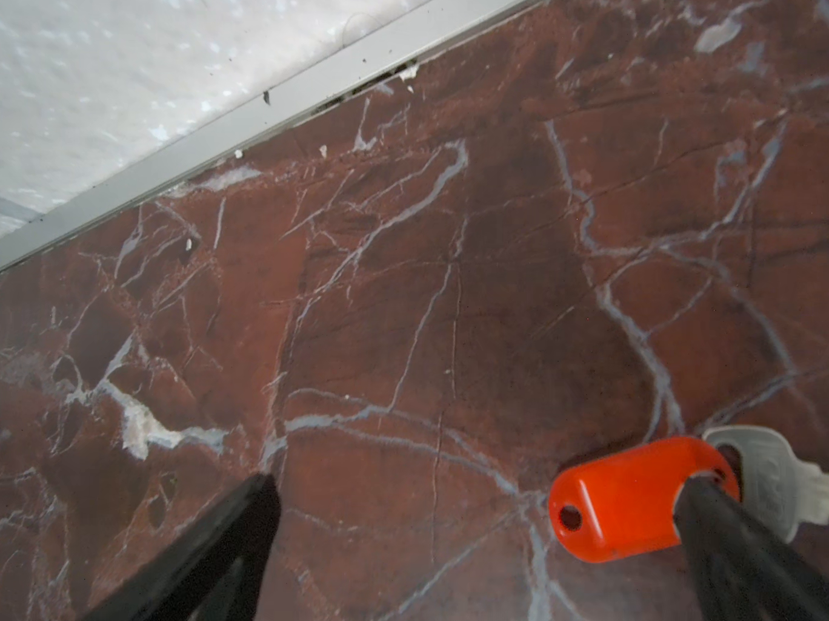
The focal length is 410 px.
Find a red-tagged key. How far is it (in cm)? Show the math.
Pixel: (614, 496)
Opposite edges: (553, 527), (732, 472)
Size in the image = √((732 - 553)² + (527 - 472)²) = 187 px
True size ≈ 4.9 cm
Depth = focal length · true size / size in the image = 410 · 4.9 / 187 = 10.7 cm
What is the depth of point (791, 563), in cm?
6.6
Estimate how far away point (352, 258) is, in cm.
15.6
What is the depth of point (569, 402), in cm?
12.2
